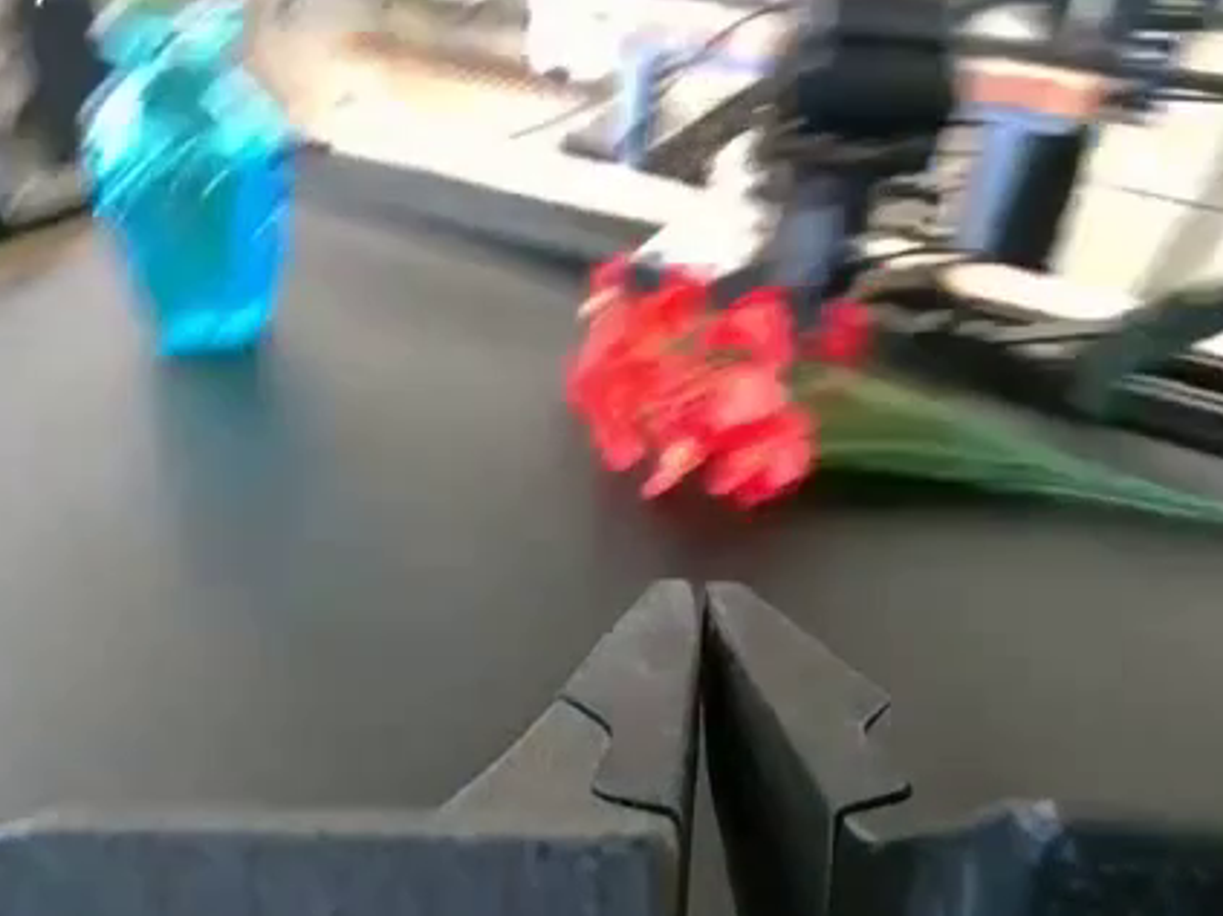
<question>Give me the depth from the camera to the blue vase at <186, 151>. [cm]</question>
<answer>35.6 centimeters</answer>
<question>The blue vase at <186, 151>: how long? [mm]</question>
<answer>135 millimeters</answer>
